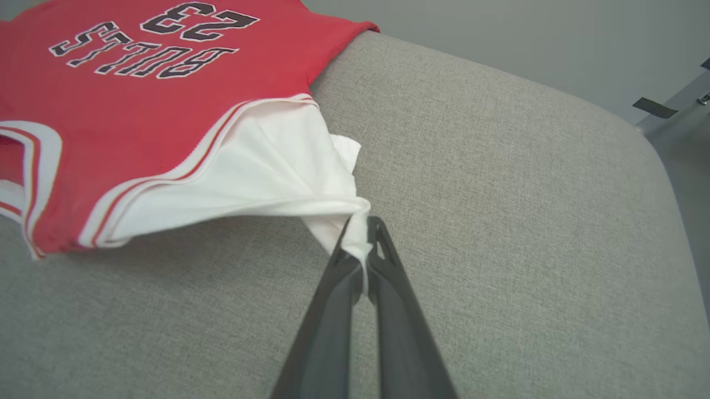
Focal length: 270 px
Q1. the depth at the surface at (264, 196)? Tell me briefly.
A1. 14.5 cm, roughly.

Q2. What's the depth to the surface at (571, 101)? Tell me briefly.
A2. 31.0 cm.

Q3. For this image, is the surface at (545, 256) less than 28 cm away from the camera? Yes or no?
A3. yes

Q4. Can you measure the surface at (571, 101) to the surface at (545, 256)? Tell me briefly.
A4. Just about 22.3 cm.

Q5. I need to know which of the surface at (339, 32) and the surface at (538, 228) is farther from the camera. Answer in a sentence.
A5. The surface at (339, 32) is more distant.

